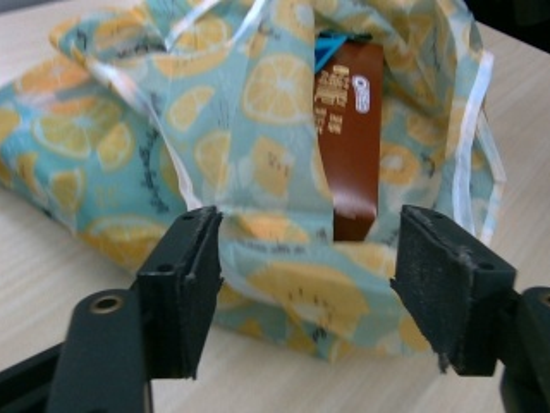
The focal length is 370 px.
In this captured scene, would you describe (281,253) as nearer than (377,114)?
Yes

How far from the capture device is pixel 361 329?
14.8 centimetres

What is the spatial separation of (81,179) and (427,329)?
0.161 meters

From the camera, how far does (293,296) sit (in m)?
0.139

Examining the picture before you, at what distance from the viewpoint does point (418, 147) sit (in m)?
0.270

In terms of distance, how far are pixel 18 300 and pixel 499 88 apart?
0.443 m

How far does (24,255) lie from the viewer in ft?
0.691

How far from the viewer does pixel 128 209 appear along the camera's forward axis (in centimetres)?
17.6

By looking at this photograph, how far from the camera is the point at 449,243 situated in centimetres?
8.0

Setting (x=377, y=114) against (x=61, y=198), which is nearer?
(x=61, y=198)

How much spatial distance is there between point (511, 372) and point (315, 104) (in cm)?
19.8

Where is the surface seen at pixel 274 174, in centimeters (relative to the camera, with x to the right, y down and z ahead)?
(0.0, -1.5, 18.1)

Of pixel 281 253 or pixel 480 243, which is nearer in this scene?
pixel 480 243

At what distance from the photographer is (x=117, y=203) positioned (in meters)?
0.176

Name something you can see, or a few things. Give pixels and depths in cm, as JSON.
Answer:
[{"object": "bag", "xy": [174, 147], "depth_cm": 18.2}]

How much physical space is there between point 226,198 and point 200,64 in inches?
3.40

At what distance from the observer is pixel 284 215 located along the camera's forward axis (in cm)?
17.6

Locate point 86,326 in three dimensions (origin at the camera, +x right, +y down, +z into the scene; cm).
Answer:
(-3.1, 2.0, 6.2)
